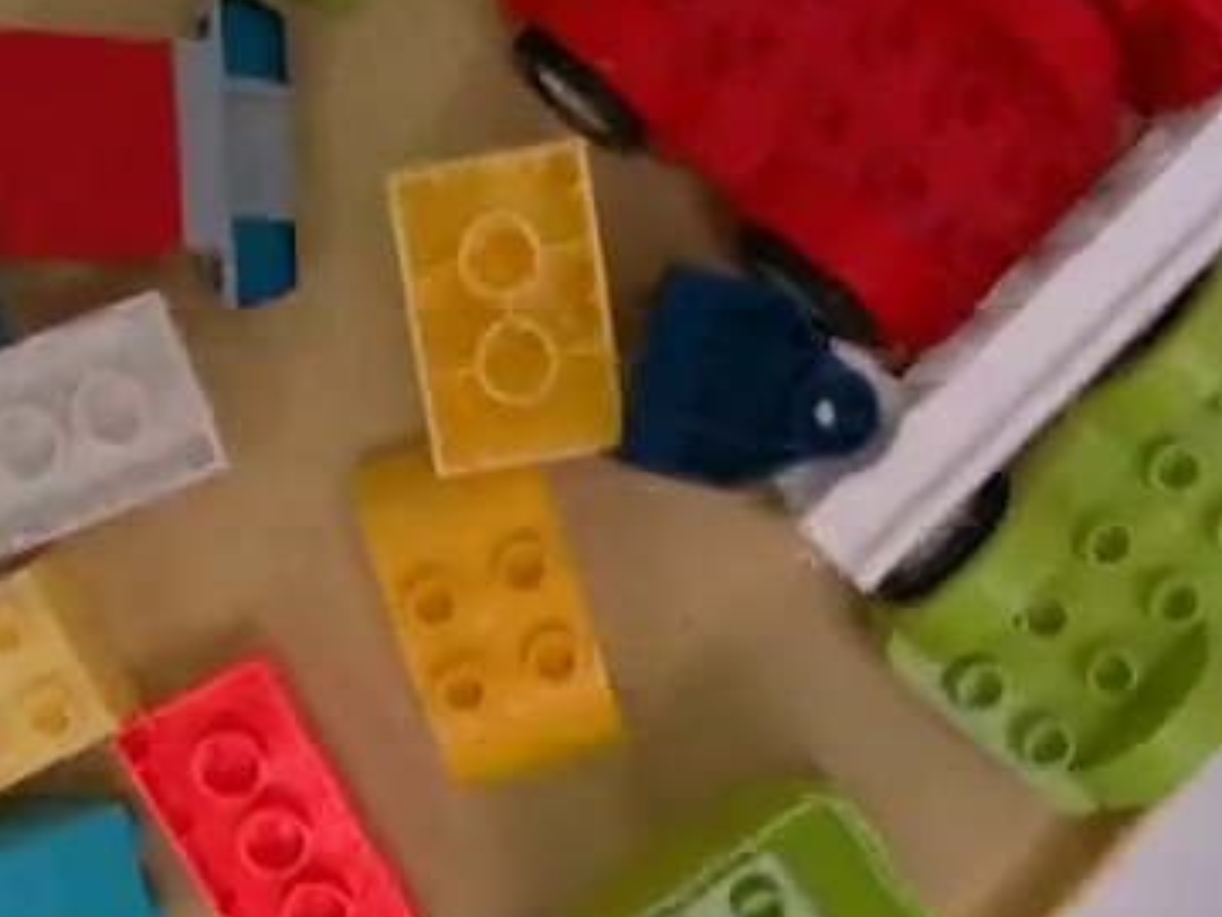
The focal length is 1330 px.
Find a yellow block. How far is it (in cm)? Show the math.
Pixel: (497, 229)
Edge pixels: (485, 157), (533, 459)
Apparent size = √((533 − 485)² + (459 − 157)²) = 306 px
Actual size ≈ 4.8 cm
Distance = focal length × actual size / apparent size = 1330 × 4.8 / 306 = 20.9 cm
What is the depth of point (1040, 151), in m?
0.201
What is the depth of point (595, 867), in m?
0.259
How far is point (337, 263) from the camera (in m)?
0.234
